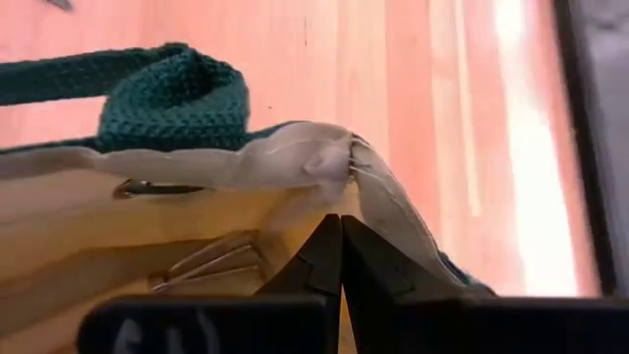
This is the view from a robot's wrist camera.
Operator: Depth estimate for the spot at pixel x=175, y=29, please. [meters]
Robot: 0.209m
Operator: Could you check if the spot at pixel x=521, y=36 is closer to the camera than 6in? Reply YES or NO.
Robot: NO
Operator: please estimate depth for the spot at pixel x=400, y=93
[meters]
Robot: 0.267m
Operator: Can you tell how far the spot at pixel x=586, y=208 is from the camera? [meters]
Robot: 0.327m
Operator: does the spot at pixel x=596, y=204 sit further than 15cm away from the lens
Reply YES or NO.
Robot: YES
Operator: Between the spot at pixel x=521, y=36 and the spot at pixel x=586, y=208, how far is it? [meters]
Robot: 0.195m
